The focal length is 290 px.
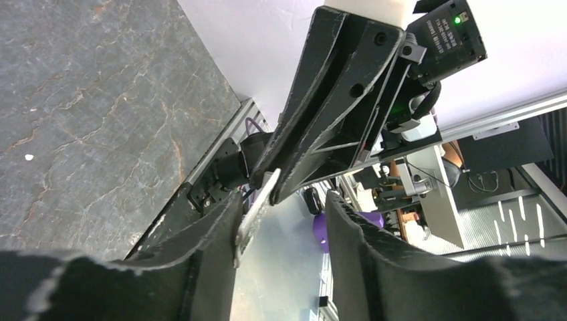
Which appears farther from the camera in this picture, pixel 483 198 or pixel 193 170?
pixel 483 198

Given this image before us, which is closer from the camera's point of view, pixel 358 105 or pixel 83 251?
pixel 358 105

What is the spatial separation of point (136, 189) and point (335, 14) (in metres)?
0.345

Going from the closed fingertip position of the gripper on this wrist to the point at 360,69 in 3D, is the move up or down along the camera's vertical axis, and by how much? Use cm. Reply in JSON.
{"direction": "up", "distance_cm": 7.4}

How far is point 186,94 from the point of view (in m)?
0.554

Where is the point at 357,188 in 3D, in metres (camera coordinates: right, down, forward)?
(0.339, 0.135, 1.408)

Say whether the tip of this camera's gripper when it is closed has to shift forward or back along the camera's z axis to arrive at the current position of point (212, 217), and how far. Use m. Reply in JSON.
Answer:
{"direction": "back", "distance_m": 0.043}

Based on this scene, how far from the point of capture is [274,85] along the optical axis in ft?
2.502

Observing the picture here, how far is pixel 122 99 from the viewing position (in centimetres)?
41.8

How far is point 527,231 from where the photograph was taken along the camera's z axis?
3.891m

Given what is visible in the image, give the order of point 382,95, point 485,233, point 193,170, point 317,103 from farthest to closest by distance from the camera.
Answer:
point 485,233 > point 193,170 > point 382,95 > point 317,103

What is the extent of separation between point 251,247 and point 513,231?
4.743 meters

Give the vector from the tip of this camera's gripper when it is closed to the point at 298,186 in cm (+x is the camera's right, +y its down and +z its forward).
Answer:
(0.9, -0.4, 3.2)

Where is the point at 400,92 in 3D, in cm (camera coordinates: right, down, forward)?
(11.7, -7.0, 29.7)

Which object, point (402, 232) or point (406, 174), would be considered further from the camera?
point (402, 232)

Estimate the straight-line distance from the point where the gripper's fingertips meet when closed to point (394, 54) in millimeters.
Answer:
112

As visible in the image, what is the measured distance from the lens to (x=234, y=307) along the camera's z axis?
48.3cm

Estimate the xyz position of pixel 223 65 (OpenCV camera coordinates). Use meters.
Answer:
(-0.168, -0.250, 0.751)

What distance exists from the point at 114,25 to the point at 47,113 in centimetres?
20.3

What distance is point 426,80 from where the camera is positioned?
24.6cm

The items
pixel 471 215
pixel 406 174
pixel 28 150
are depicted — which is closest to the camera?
pixel 28 150

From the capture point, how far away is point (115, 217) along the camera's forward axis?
355mm

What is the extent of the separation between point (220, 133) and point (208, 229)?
538mm

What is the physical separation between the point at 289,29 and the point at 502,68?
49.4cm

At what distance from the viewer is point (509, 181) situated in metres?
4.522

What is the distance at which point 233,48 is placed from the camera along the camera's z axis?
2.362 ft

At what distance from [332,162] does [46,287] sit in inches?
7.44
